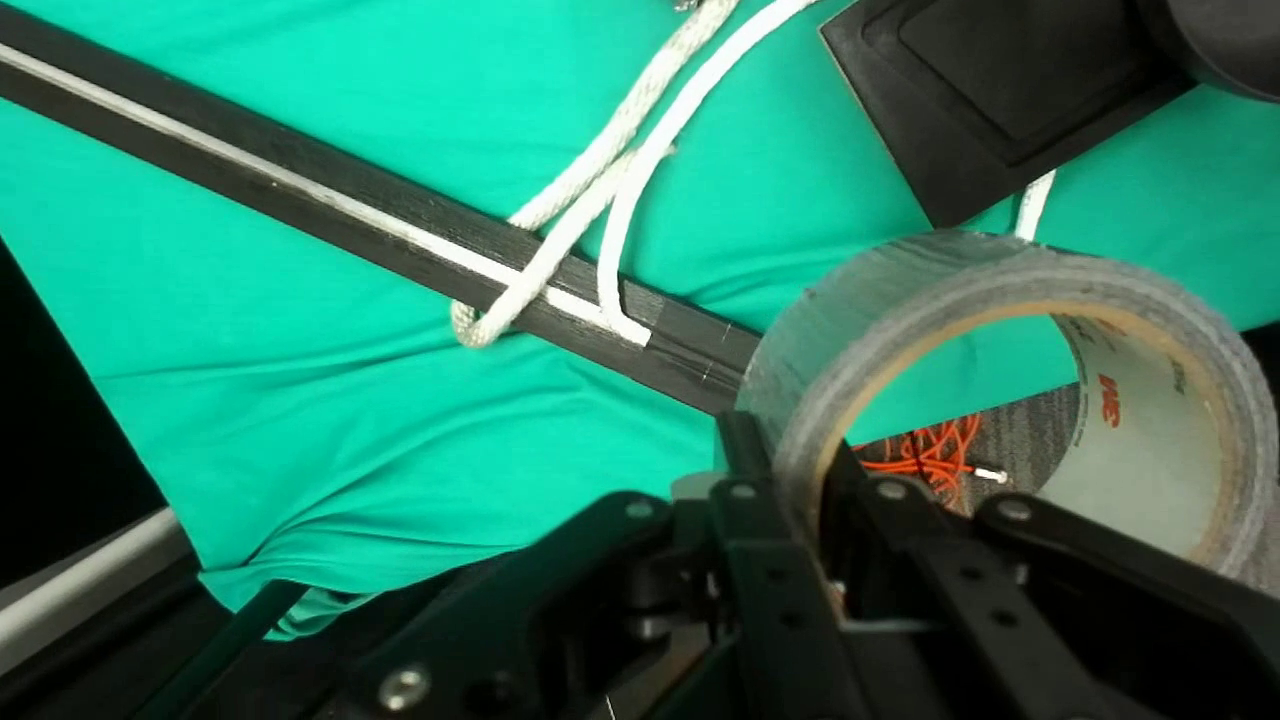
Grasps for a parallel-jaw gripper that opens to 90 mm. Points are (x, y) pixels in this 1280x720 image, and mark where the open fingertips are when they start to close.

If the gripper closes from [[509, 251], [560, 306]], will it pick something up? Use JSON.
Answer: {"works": true}

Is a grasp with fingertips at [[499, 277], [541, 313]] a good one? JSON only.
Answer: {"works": true}

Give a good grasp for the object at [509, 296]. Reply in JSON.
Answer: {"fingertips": [[503, 275], [541, 311]]}

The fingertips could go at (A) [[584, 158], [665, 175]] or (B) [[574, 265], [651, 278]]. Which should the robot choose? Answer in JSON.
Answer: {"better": "B", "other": "slips"}

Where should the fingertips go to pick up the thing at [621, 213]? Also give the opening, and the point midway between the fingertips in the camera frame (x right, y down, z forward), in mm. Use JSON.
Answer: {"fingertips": [[590, 253], [639, 258]], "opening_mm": 35, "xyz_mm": [-20, -75, 508]}

